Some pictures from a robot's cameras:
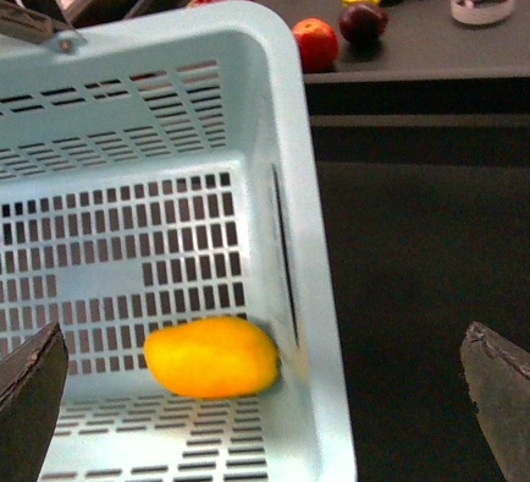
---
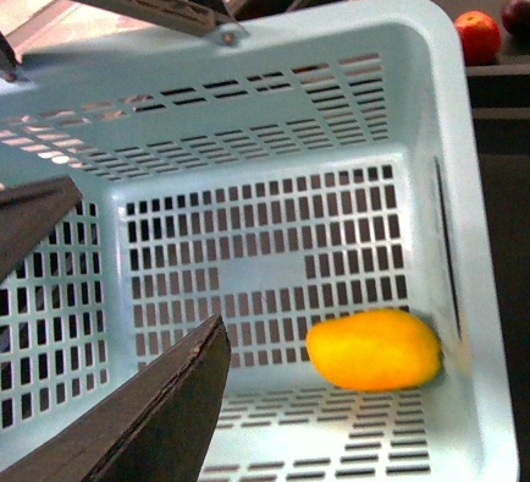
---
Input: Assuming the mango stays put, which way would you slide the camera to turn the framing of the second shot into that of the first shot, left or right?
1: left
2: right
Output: 2
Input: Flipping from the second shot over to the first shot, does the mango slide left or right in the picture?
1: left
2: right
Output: 1
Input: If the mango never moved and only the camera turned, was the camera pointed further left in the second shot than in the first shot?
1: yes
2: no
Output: 1
